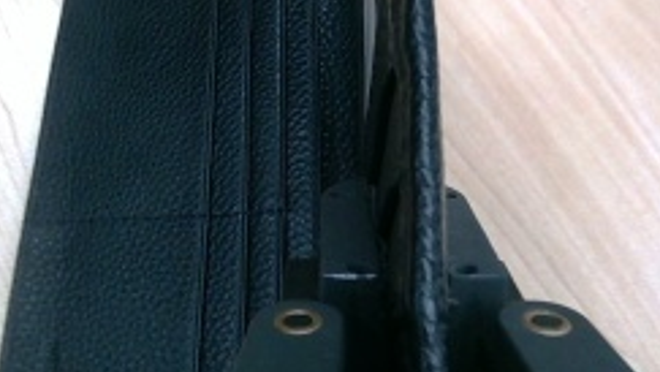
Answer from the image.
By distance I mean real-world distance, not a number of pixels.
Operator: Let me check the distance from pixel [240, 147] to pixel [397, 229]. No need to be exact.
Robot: That's roughly 90 millimeters.
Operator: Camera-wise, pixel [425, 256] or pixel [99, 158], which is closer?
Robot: Pixel [425, 256] is closer.
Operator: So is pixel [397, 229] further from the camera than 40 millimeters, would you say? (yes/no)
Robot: yes
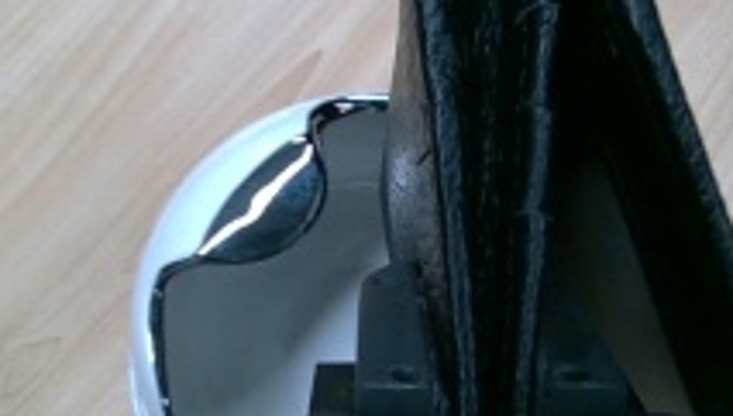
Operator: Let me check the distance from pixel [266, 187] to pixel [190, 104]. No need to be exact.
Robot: That's roughly 166 millimeters.
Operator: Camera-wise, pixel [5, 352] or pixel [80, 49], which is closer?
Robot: Pixel [5, 352] is closer.
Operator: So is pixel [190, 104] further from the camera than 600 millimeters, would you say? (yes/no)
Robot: no
